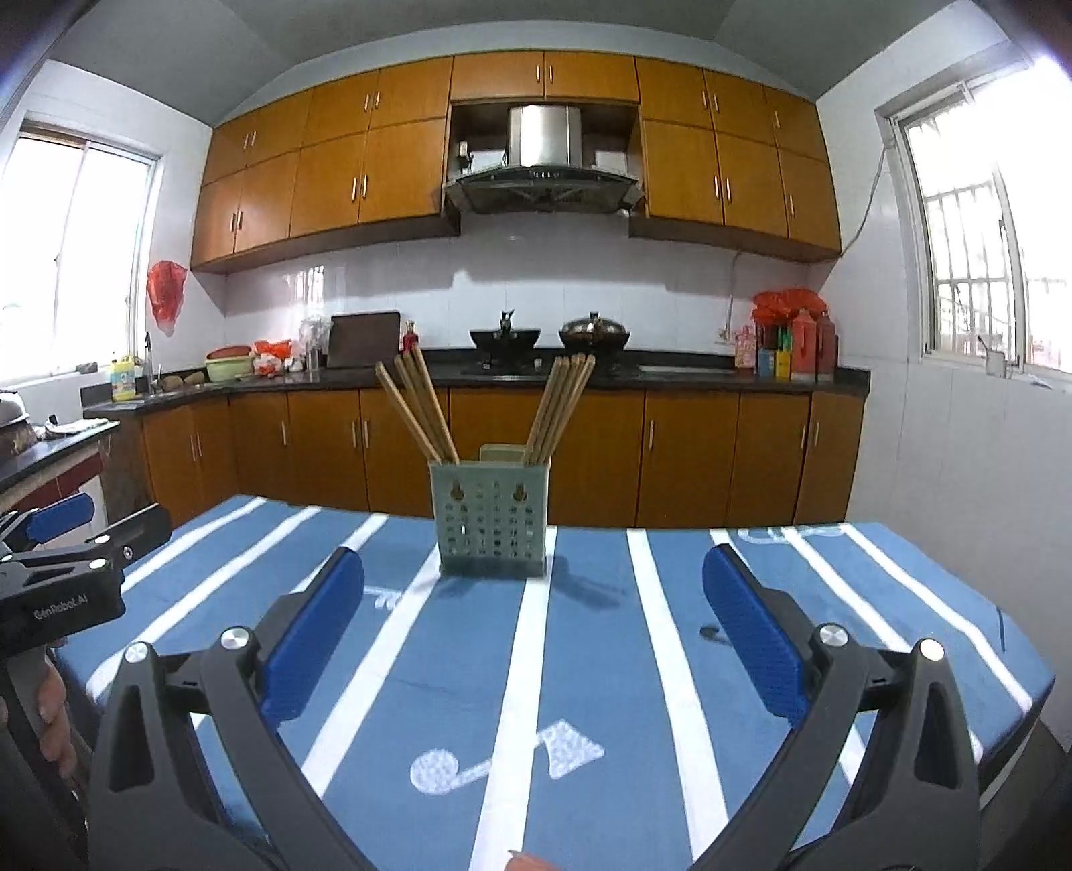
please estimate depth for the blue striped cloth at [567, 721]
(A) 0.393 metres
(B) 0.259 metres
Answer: (B)
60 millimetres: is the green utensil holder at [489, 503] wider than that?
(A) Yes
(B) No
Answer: (A)
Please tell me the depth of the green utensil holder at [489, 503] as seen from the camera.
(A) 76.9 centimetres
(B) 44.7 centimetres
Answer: (B)
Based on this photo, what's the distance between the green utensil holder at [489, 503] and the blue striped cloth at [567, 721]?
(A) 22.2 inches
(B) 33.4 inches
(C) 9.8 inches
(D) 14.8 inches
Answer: (C)
